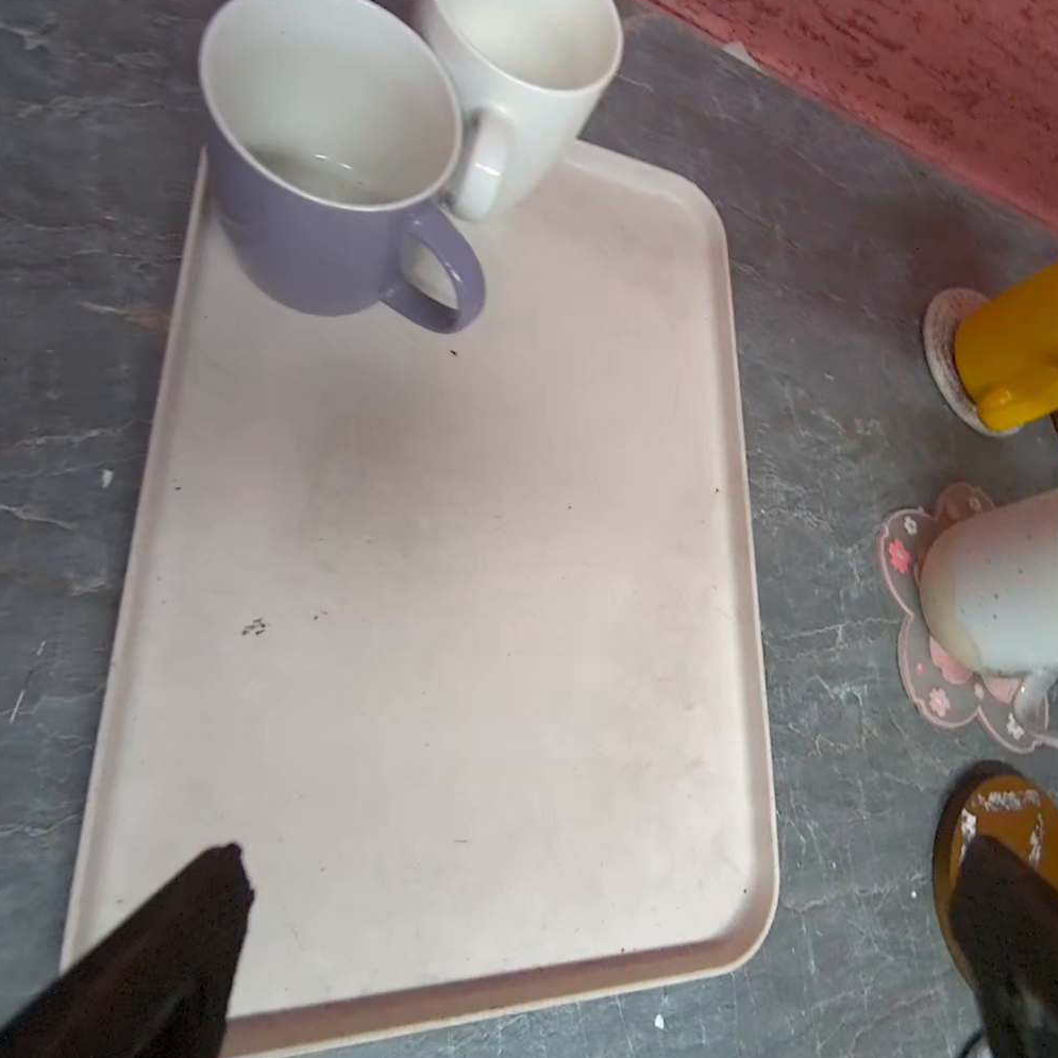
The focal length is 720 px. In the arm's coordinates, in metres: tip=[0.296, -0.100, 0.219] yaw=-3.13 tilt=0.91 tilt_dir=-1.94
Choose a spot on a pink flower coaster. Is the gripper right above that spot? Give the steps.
Pink flower coaster: at (930, 656)
Spot straight below the gripper: (355, 805)
Gap right in the image: about 0.315 m
Gap up in the image: about 0.064 m
Image right, in the arm's axes = (cos(yaw), sin(yaw)) = (cos(-3.13), sin(-3.13)) = (-1.000, -0.012)
Image up, in the arm's axes = (-sin(yaw), cos(yaw)) = (0.012, -1.000)
Move = gap right * image right + gap up * image up = 0.315 * (-1.000, -0.012) + 0.064 * (0.012, -1.000) = (-0.314, -0.068) m
New position = tip + move = (0.296, -0.100) + (-0.314, -0.068) = (-0.018, -0.168) m
Distance to move = sqrt((-0.314)^2 + (-0.068)^2) = 0.321 m
Lined up (within 0.02 m)? 0.321 >= 0.02, so no
